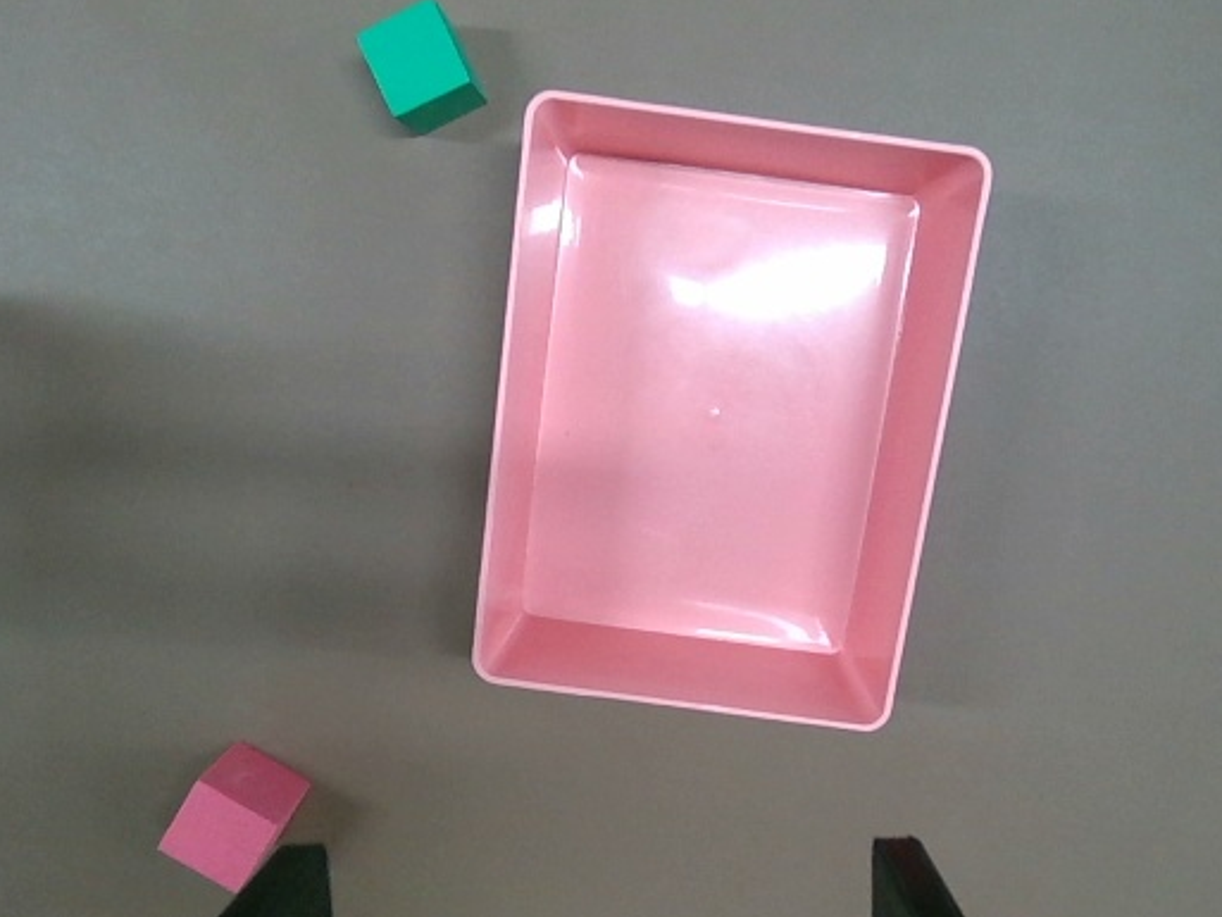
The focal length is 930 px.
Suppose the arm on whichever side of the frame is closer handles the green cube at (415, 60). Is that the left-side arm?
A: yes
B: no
A: yes
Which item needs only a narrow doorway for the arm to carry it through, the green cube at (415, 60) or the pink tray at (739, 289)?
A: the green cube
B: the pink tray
A: the green cube
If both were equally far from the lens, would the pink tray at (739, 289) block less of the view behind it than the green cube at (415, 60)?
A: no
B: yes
A: no
